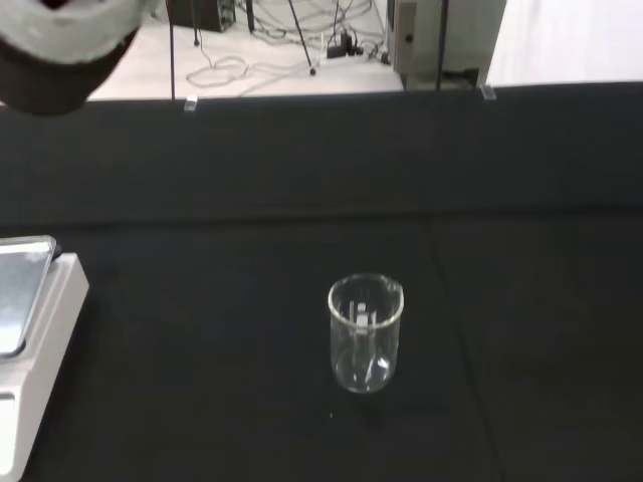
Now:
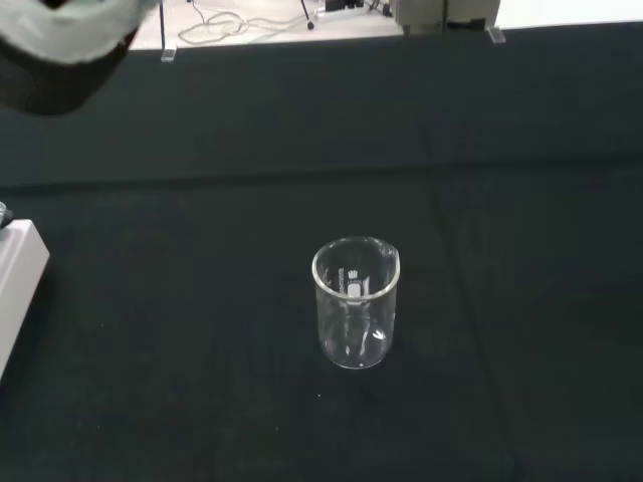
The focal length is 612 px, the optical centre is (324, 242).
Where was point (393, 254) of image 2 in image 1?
[397, 290]
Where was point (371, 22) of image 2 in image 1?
[370, 69]
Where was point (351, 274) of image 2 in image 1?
[360, 307]
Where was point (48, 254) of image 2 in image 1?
[88, 286]
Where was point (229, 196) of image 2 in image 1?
[248, 236]
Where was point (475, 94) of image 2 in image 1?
[468, 148]
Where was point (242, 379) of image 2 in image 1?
[263, 399]
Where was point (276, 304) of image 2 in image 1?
[292, 334]
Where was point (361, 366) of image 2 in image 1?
[367, 389]
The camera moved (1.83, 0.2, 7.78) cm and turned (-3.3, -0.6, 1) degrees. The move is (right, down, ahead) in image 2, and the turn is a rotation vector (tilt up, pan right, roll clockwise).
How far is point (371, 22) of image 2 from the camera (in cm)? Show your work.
In image 1: (370, 69)
Lens distortion: small
Corrected for the turn = (370, 69) rotated by (3.3, 0.6, -1) degrees = (374, 29)
Shift in y = 29 - 22 = 7 px, too small to triangulate
Estimated depth ~ 252.7 cm
